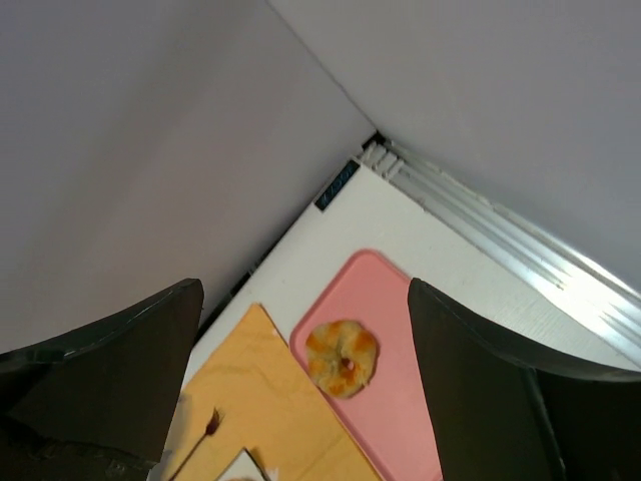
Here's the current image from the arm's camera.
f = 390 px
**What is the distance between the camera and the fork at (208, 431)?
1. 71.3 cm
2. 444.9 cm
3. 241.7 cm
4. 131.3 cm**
1

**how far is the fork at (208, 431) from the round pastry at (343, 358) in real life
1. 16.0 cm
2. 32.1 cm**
2

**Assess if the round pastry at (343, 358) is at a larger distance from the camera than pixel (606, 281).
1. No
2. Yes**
2

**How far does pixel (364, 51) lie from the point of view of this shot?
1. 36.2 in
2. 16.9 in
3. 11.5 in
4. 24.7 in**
2

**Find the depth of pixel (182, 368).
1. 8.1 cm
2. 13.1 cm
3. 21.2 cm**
2

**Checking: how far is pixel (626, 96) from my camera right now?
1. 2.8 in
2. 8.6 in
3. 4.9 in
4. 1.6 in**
2

